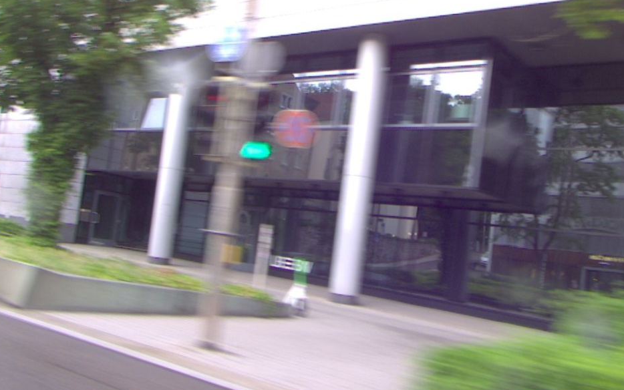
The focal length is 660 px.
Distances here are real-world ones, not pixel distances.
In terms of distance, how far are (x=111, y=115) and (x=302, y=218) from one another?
812 cm

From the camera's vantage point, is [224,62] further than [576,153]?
No

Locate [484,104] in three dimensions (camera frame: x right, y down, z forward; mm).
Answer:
(4108, -2068, 15396)

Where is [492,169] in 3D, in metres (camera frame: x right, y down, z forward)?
(4.49, -0.60, 15.97)

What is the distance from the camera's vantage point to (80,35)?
1337 centimetres

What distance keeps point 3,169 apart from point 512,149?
19838 mm

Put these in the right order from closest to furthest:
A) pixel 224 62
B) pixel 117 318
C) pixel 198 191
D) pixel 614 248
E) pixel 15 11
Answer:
pixel 224 62 → pixel 117 318 → pixel 15 11 → pixel 614 248 → pixel 198 191

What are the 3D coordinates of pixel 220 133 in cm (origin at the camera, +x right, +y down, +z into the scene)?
(-97, -64, 736)

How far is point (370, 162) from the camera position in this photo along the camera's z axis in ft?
54.1

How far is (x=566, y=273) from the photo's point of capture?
15752 mm

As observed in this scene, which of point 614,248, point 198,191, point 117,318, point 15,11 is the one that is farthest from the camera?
point 198,191

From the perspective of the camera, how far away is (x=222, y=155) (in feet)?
24.1

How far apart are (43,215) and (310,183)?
7.65m

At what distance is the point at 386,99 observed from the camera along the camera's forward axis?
17.3 metres

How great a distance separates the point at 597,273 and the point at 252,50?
1133 cm

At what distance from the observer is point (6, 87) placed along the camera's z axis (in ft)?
48.2

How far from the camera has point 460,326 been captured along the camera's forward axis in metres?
14.8

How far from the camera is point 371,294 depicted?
19506 mm

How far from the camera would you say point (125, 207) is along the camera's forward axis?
28045 millimetres

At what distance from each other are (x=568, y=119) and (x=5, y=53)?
44.0 feet

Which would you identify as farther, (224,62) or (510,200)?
(510,200)

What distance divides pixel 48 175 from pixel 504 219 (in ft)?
35.7

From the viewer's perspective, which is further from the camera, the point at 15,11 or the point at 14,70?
the point at 14,70
